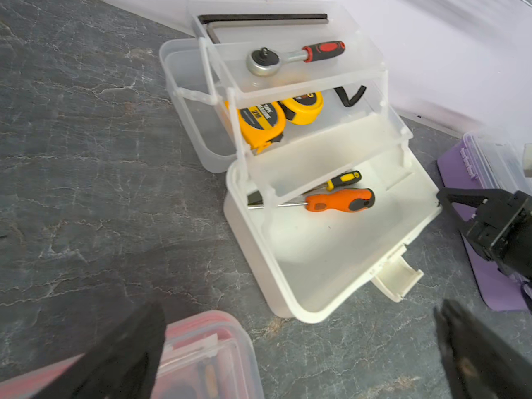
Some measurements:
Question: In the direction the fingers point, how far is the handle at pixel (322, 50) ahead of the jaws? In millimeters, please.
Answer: 269mm more.

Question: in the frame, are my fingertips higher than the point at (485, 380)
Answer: Yes.

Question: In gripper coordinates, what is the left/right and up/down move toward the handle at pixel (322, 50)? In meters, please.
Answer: Go 0.03m right and 0.05m up.

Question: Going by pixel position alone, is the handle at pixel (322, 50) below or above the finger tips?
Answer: In the photo, the handle at pixel (322, 50) is above the finger tips.

